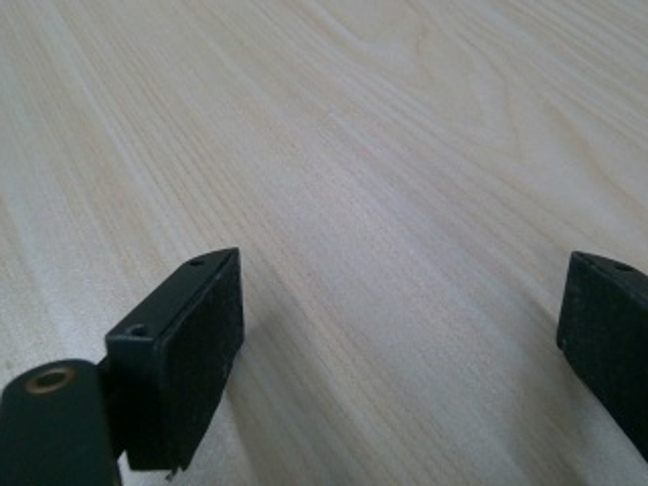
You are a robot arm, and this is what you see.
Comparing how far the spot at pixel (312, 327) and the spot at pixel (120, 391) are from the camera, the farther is the spot at pixel (312, 327).
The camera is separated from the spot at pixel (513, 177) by 0.123 metres.
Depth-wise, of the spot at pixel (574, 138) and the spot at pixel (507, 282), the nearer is the spot at pixel (507, 282).
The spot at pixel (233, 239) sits 0.119 metres from the camera.
